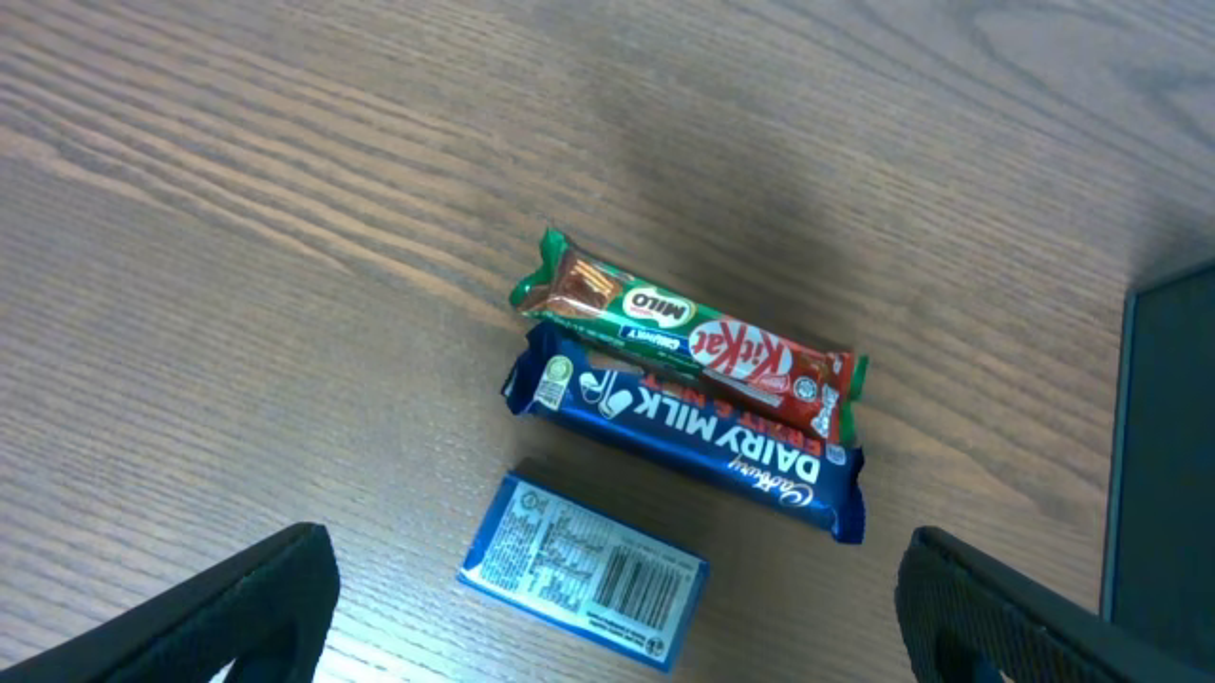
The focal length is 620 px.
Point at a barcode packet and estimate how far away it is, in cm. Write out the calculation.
Pixel: (566, 562)
Opposite edges: (482, 526), (690, 619)
Size in pixels = sqrt((690 - 482)^2 + (619 - 526)^2) = 228 px
True size: about 7.5 cm
Depth = focal length * true size / size in pixels = 620 * 7.5 / 228 = 20.4 cm
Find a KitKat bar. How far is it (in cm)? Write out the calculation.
Pixel: (794, 382)
Opposite edges: (536, 272), (851, 400)
Size in pixels = sqrt((851 - 536)^2 + (400 - 272)^2) = 340 px
True size: about 13.2 cm
Depth = focal length * true size / size in pixels = 620 * 13.2 / 340 = 24.1 cm
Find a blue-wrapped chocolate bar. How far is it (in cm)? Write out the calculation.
Pixel: (572, 386)
Opposite edges: (516, 361), (860, 497)
Size in pixels = sqrt((860 - 516)^2 + (497 - 361)^2) = 370 px
True size: about 13.7 cm
Depth = focal length * true size / size in pixels = 620 * 13.7 / 370 = 23.0 cm
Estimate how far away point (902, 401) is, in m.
0.259
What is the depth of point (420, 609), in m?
0.213
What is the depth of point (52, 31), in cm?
25.7
